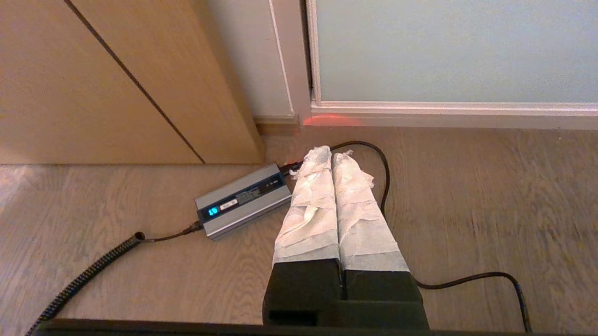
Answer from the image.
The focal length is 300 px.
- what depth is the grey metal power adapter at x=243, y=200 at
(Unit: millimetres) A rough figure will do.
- approx. 721 millimeters
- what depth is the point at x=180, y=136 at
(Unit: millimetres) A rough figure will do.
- approx. 681 millimeters
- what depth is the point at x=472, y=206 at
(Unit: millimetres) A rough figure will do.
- approx. 719 millimeters
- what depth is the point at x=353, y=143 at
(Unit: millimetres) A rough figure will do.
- approx. 814 millimeters
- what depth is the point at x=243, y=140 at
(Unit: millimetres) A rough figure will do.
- approx. 689 millimeters
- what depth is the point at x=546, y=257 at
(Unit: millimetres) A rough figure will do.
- approx. 659 millimeters
